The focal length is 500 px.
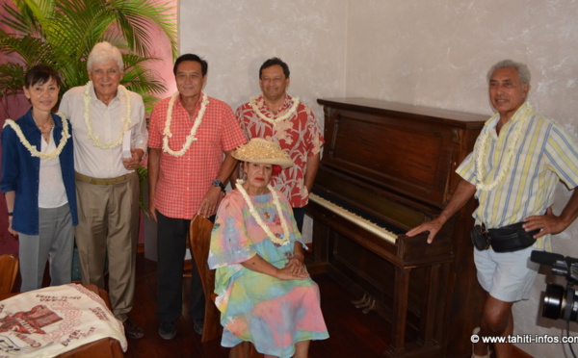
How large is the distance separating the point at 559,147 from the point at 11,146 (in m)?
2.96

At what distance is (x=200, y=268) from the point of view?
3.01 m

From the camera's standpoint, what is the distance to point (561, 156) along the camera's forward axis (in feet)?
8.23

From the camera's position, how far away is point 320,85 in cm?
468

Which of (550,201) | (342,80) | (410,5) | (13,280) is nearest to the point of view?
(13,280)

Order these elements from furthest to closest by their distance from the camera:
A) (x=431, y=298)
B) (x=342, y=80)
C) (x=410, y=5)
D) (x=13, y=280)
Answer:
(x=342, y=80)
(x=410, y=5)
(x=431, y=298)
(x=13, y=280)

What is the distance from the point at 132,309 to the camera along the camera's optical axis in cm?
392

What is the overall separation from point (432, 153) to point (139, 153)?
6.12ft

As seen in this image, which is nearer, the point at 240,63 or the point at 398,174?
the point at 398,174

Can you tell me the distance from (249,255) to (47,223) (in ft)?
4.09

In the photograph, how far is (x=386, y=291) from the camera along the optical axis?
380 centimetres

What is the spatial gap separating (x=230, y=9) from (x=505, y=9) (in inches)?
85.5

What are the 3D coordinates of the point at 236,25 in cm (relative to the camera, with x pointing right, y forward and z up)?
(-44, 426, 130)

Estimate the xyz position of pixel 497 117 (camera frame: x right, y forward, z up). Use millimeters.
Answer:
(1153, 2781, 338)

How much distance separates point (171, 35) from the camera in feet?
14.1

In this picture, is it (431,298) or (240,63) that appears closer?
(431,298)

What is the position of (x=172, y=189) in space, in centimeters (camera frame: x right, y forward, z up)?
(-75, 324, -7)

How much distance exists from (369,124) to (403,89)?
0.49 metres

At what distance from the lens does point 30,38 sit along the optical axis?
12.4 feet

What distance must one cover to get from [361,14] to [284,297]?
9.11ft

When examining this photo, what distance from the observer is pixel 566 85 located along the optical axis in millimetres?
2781

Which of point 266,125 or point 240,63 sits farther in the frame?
point 240,63

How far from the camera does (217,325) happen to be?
3.36 metres
